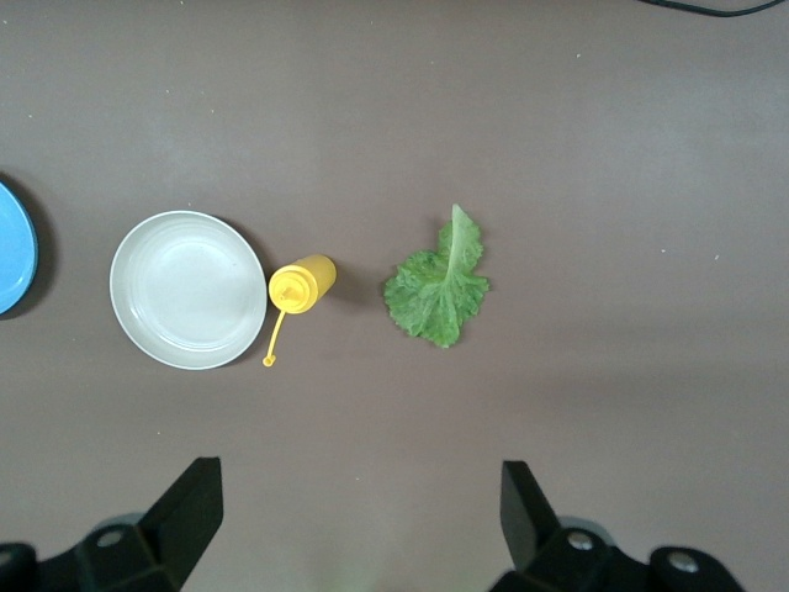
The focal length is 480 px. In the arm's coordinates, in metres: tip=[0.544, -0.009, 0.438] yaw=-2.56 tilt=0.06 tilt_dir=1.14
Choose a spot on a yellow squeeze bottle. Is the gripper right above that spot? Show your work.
Yellow squeeze bottle: at (300, 284)
Spot straight below the gripper: (403, 294)
Offset right in the image ~ -0.092 m
Offset up in the image ~ 0.031 m
Image right, in the arm's axes = (cos(yaw), sin(yaw)) = (cos(-2.56), sin(-2.56)) = (-0.836, -0.549)
Image up, in the arm's axes = (-sin(yaw), cos(yaw)) = (0.549, -0.836)
Move = offset right * image right + offset up * image up = -0.092 * (-0.836, -0.549) + 0.031 * (0.549, -0.836) = (0.094, 0.025) m
New position = tip + move = (0.544, -0.009) + (0.094, 0.025) = (0.638, 0.016) m
Distance to move = sqrt(0.094**2 + 0.025**2) = 0.097 m
Lined up (within 0.02 m)? 0.097 >= 0.02, so no
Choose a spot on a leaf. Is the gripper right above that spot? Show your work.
Leaf: at (434, 295)
Spot straight below the gripper: (403, 294)
Offset right in the image ~ 0.037 m
Offset up in the image ~ 0.001 m
Image right, in the arm's axes = (cos(yaw), sin(yaw)) = (cos(-2.56), sin(-2.56)) = (-0.836, -0.549)
Image up, in the arm's axes = (-sin(yaw), cos(yaw)) = (0.549, -0.836)
Move = offset right * image right + offset up * image up = 0.037 * (-0.836, -0.549) + 0.001 * (0.549, -0.836) = (-0.030, -0.021) m
New position = tip + move = (0.544, -0.009) + (-0.030, -0.021) = (0.514, -0.030) m
Distance to move = sqrt((-0.030)**2 + (-0.021)**2) = 0.037 m
Lined up (within 0.02 m)? 0.037 >= 0.02, so no
